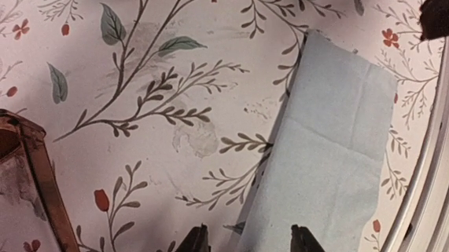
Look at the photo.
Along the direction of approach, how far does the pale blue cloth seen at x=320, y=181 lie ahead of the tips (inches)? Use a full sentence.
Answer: The fingertips would come level with the pale blue cloth seen at x=320, y=181 after a forward move of 1.8 in.
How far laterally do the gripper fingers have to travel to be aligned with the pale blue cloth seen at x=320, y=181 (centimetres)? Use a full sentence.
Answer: I need to move sideways to line up with the pale blue cloth seen at x=320, y=181, and the move is 3.9 cm to the right.
